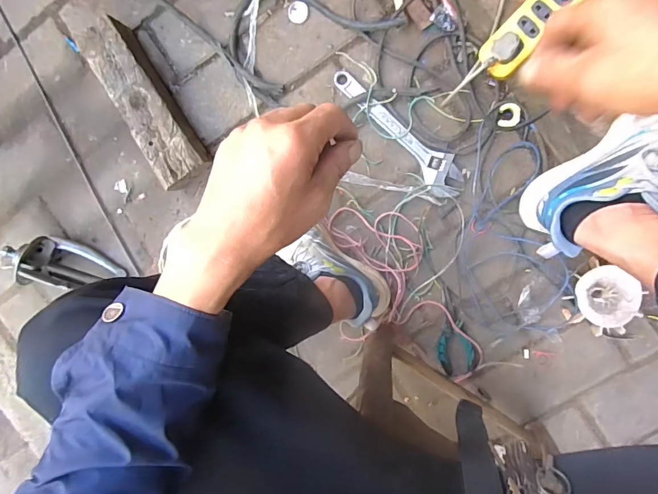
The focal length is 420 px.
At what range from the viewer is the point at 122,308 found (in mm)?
290

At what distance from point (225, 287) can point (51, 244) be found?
28.14 inches

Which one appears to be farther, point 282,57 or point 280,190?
point 282,57

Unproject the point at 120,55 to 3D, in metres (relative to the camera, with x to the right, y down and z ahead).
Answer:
(-0.357, -0.328, 0.712)

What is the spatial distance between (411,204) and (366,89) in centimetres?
21.8

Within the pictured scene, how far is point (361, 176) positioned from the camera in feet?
2.453

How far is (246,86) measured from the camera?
743mm

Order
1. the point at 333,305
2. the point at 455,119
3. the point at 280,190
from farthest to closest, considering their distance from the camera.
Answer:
the point at 455,119 → the point at 333,305 → the point at 280,190

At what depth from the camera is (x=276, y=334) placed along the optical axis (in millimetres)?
502

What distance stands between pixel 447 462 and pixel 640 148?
1.349 feet

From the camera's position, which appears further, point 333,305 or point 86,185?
point 86,185

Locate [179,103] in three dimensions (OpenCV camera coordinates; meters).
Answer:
(-0.282, -0.271, 0.786)

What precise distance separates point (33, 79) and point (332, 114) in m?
0.806

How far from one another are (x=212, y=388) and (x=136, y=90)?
0.614m

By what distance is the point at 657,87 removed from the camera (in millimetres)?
228

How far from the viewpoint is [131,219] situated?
0.822 metres

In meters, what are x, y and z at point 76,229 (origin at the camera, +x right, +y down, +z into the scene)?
(-0.499, -0.035, 0.822)

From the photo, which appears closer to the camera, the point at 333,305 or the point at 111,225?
the point at 333,305

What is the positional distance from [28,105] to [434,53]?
770 millimetres

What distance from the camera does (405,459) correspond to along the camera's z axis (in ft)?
1.260

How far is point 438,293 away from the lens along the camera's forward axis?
75.6 cm

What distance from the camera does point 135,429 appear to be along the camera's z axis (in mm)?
261

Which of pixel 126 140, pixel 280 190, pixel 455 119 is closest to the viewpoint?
pixel 280 190
